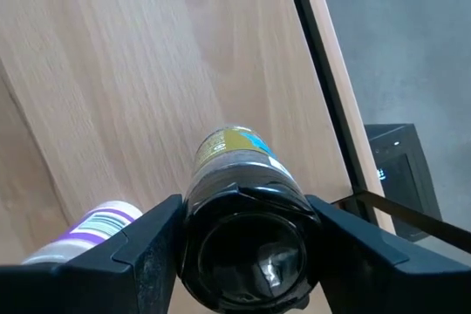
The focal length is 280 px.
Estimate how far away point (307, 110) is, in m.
0.199
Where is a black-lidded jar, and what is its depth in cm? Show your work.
Pixel: (249, 255)
Opposite edges: (187, 215), (319, 228)
Size in the image = √((319 - 187)² + (228 - 215)²) = 133 px
Real size ≈ 3.9 cm
Distance from the camera = focal length · real size / size in the image = 280 · 3.9 / 133 = 8.2 cm
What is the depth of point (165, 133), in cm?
19.5
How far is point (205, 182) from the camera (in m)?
0.097
